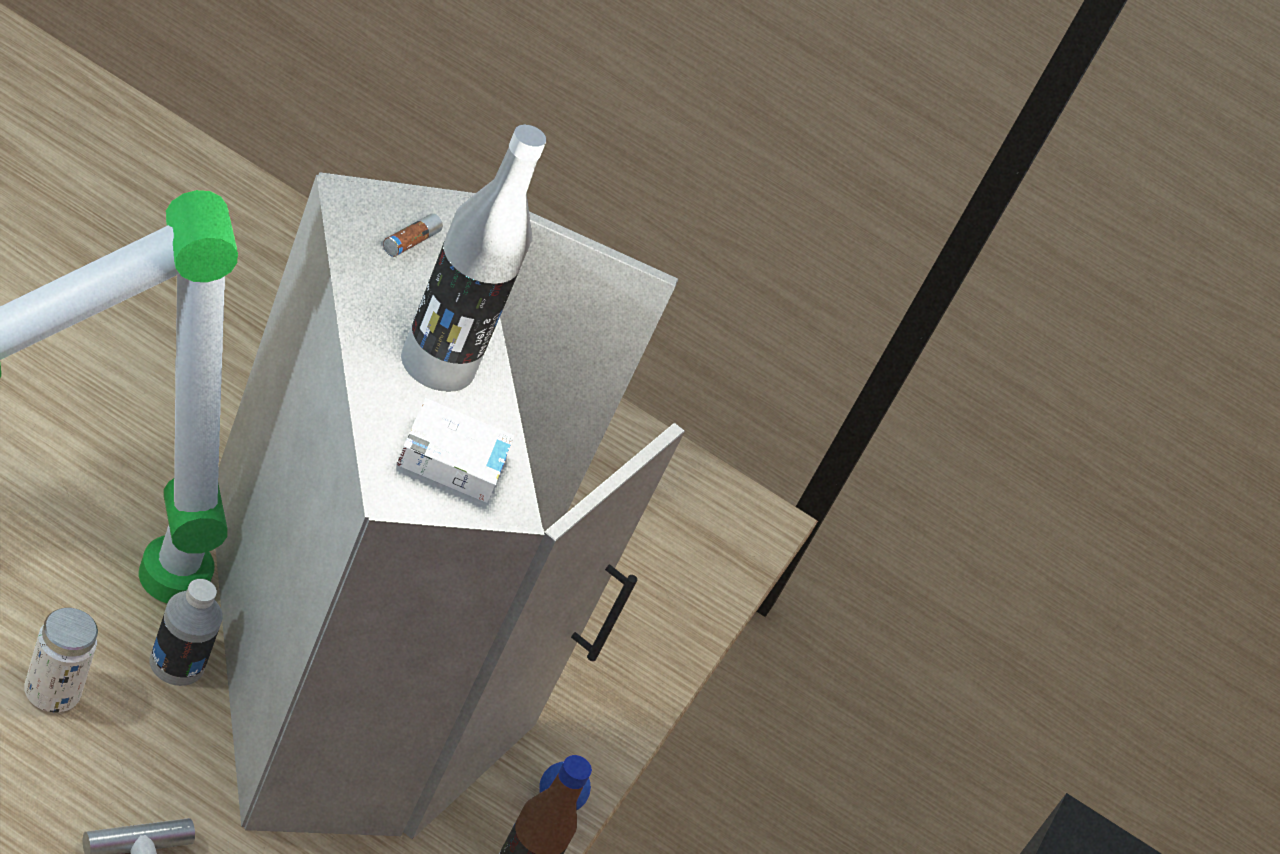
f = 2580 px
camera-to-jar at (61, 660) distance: 2.65 m
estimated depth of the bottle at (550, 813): 2.63 m
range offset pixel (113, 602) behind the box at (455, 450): 0.42 m
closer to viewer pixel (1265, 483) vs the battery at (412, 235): the battery at (412, 235)
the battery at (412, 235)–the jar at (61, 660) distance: 0.57 m
